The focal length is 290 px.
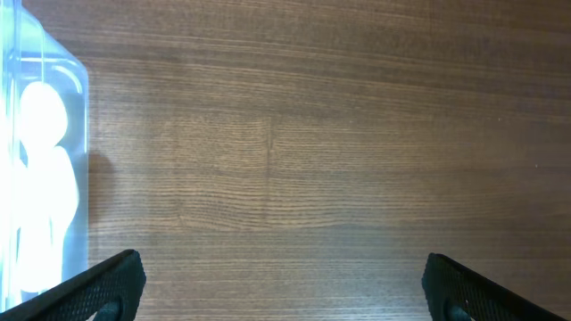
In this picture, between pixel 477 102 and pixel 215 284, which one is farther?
pixel 477 102

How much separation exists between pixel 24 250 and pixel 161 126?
5.36 inches

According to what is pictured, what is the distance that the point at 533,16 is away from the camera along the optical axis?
1.066ft

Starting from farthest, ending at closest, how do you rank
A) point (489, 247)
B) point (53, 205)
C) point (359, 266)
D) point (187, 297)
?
1. point (489, 247)
2. point (359, 266)
3. point (187, 297)
4. point (53, 205)

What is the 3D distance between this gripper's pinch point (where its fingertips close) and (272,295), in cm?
17.9

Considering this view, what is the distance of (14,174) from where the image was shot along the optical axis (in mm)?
215

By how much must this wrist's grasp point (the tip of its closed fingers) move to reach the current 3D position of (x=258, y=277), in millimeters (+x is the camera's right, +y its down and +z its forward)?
(-21, 68, 157)

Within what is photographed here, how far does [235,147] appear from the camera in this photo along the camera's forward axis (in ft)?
0.845

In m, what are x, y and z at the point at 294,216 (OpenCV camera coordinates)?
(0.011, 0.051, 0.261)

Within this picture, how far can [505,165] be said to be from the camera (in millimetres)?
302

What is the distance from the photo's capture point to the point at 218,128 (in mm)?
256

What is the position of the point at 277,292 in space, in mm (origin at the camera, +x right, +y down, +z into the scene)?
(-4, 117, 253)

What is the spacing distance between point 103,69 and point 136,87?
0.030 m

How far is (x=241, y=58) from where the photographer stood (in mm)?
265

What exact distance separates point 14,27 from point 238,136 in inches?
7.08

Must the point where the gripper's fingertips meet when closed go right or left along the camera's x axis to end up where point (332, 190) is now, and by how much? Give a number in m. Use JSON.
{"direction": "right", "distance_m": 0.046}

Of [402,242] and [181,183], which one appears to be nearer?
[181,183]

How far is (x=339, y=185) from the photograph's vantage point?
270 millimetres

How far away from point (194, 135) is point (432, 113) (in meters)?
0.234

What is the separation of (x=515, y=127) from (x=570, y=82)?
0.094 meters

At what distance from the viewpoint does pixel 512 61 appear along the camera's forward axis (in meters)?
0.315

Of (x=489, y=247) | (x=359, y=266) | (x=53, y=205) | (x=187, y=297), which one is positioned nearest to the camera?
(x=53, y=205)

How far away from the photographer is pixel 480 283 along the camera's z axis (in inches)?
2.77

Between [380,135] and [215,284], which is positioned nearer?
[215,284]

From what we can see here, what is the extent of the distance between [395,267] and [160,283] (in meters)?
0.211

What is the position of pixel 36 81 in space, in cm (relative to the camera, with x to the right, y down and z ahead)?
(-19.3, -6.1, 22.5)

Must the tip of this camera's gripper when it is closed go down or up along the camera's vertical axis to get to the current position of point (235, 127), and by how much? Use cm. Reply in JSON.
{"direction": "up", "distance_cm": 6.3}
